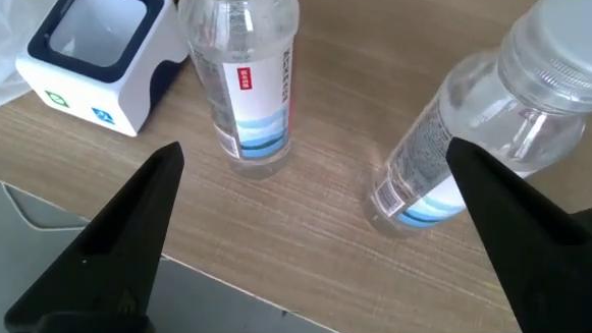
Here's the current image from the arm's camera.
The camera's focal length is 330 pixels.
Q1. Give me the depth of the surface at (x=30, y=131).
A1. It's 29.3 centimetres away.

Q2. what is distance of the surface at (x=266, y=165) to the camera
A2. 26.3 centimetres, roughly.

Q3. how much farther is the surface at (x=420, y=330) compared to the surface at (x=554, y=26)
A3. About 15.1 centimetres further away.

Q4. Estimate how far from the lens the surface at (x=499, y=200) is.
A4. Maybe 9.2 centimetres.

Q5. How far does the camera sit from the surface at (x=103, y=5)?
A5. It's 27.4 centimetres away.

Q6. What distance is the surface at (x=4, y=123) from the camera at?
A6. Approximately 29.4 centimetres.

